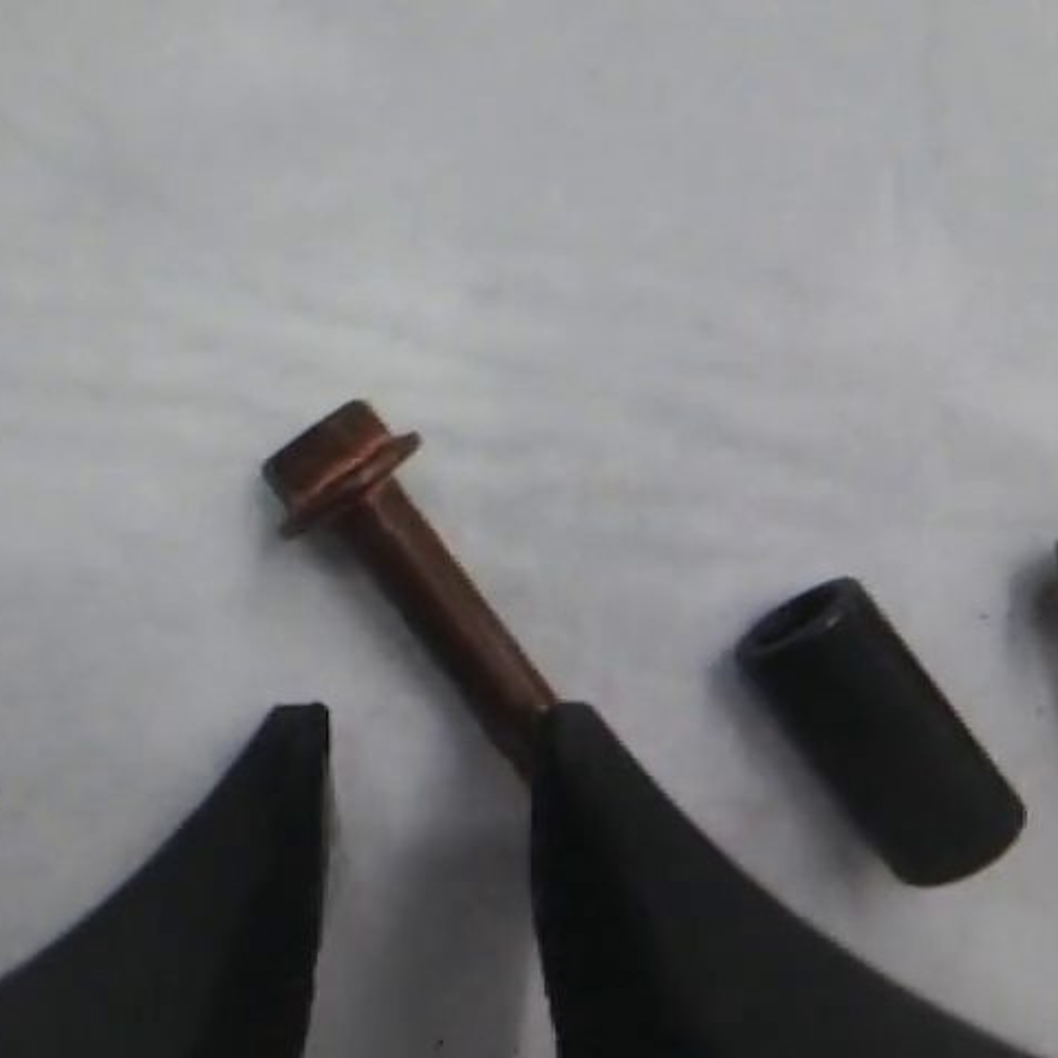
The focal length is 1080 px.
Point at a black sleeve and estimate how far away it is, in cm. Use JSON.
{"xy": [876, 728], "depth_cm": 12.4}
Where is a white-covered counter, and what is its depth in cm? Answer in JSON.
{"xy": [54, 263], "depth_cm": 13.0}
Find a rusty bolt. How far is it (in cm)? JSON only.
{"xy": [380, 543], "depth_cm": 12.2}
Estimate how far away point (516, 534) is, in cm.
13.4
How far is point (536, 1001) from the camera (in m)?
0.125
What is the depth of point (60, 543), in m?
0.124
